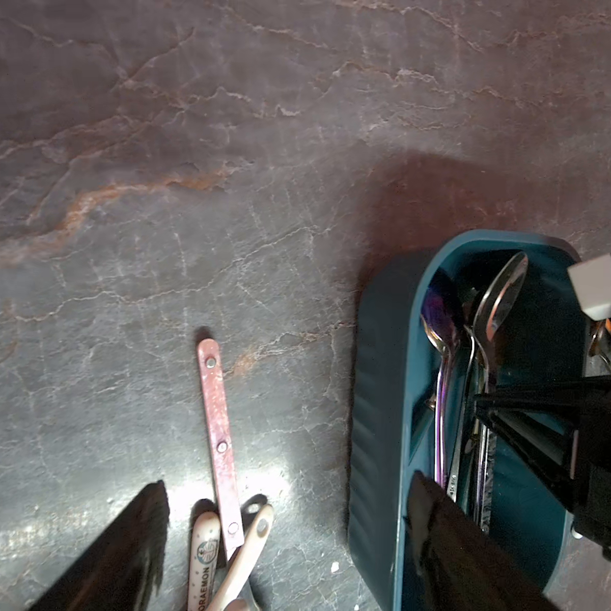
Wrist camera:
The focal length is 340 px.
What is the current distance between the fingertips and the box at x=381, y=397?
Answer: approximately 11.3 centimeters
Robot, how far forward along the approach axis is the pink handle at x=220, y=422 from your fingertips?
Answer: approximately 8.1 centimeters
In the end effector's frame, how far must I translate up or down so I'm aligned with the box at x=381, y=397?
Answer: 4.5 centimeters down
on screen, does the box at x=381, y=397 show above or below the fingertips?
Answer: above
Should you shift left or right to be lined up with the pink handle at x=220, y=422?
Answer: left
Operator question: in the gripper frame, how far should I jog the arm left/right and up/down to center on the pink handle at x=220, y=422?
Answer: 3.9 centimeters to the left, then 5.4 centimeters down
